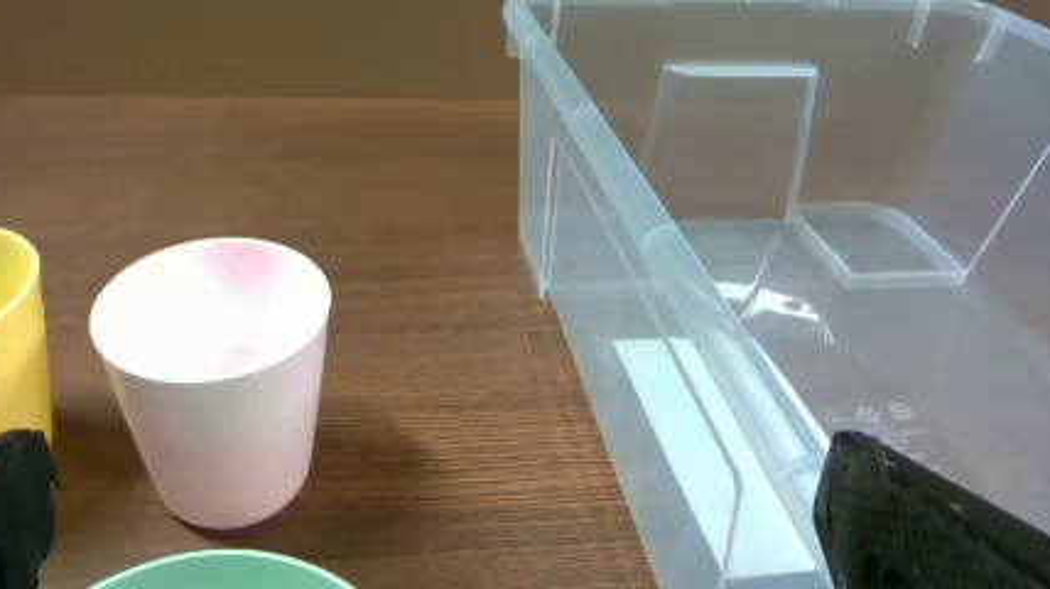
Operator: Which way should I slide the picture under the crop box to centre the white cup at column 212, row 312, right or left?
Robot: right
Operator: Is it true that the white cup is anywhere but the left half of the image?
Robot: no
